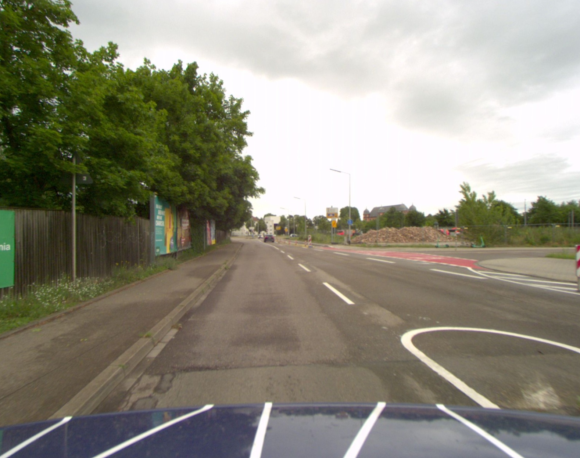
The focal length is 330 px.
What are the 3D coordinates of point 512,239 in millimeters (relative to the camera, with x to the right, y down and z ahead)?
(20496, 961, 32512)

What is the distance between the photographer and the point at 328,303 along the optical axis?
864 cm

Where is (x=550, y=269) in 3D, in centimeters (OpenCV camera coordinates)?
(1197, 189, 1629)

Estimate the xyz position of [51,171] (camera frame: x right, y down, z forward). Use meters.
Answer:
(-4.90, -1.17, 6.57)

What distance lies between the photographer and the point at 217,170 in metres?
17.2

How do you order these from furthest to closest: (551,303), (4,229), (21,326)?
(551,303), (4,229), (21,326)

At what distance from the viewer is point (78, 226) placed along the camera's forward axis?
332 inches

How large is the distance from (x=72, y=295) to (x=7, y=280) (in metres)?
1.18

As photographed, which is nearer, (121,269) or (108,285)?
(108,285)

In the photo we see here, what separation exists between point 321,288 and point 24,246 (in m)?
7.91

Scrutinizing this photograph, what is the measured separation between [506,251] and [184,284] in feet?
101

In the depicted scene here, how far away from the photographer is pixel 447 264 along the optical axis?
19536mm

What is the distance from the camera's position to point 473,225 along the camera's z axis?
110 ft

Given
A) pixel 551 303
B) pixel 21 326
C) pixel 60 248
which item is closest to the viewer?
pixel 21 326

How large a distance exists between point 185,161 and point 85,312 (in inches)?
408

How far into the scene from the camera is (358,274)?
1464cm

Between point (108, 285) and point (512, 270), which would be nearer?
point (108, 285)

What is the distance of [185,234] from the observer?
19.1 m

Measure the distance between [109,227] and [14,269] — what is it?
11.9ft

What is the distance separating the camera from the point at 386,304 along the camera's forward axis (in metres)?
8.45

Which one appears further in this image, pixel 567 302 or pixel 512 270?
pixel 512 270

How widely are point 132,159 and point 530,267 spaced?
1888cm

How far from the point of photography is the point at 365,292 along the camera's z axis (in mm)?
10114
